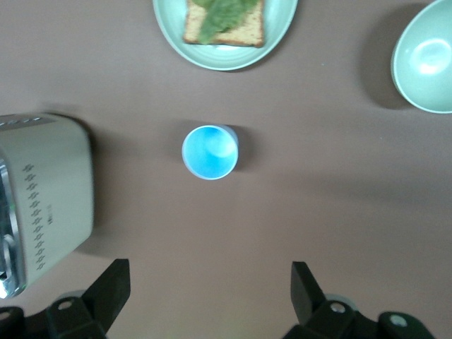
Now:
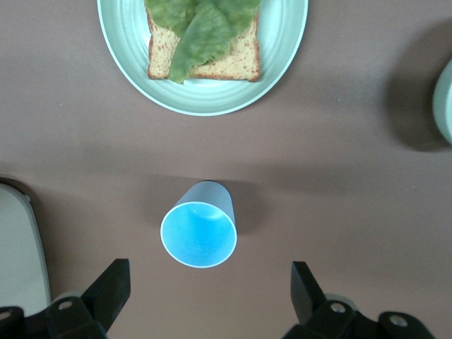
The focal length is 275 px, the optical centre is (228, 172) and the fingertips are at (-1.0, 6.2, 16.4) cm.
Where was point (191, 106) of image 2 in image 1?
[212, 64]
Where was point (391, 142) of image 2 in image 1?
[363, 99]
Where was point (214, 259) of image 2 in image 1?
[220, 173]
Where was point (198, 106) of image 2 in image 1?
[217, 64]
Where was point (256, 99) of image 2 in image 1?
[259, 58]
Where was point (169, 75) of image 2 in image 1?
[198, 39]
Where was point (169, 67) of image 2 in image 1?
[198, 33]
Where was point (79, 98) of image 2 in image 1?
[132, 57]
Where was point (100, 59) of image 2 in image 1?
[150, 29]
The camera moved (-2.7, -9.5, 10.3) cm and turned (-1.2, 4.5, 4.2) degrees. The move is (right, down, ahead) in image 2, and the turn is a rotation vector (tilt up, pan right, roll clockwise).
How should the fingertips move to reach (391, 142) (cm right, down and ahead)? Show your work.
Match in image 1: (363, 99)
Lens distortion: small
Corrected for the turn = (363, 99) rotated by (1.2, -4.5, -4.2) degrees = (332, 87)
Disparity in x = 332 - 391 = -59 px
Pixels from centre = 332 - 228 = 104 px
Depth = (focal length × move right - pixels from centre × move ahead) / disparity = (275 × (-2.7) - 104 × 10.3) / (-59) = (-742.5 - 1071.2) / (-59) = -1813.7 / (-59) = 30.7 cm
Right of the camera ≈ 18.5 cm
Down from the camera ≈ -3.4 cm
Offset = (right, down, depth) - fingertips = (18.5, -3.4, 30.7) - (-1.0, 6.2, 16.4) = (19.5, -9.6, 14.3) cm
Between the fingers? no
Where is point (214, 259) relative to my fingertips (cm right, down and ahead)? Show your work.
Match in image 1: (220, 173)
Lens distortion: small
Corrected for the turn = (220, 173) rotated by (1.2, -4.5, -4.2) degrees = (198, 169)
Disparity in y = 169 - 259 = -90 px
Pixels from centre = 169 - 172 = -3 px
Depth = (focal length × move down - pixels from centre × move ahead) / disparity = (275 × (-9.5) - (-3) × 10.3) / (-90) = (-2612.5 - (-30.9)) / (-90) = -2581.6 / (-90) = 28.7 cm
Right of the camera = (x - centre x) × depth / focal length = (214 - 228) × 28.7 / 275 = -1.5 cm
Down from the camera = (y - centre y) × depth / focal length = (259 - 172) × 28.7 / 275 = 9.1 cm
Offset = (right, down, depth) - fingertips = (-1.5, 9.1, 28.7) - (-1.0, 6.2, 16.4) = (-0.5, 2.9, 12.3) cm
Between the fingers? no
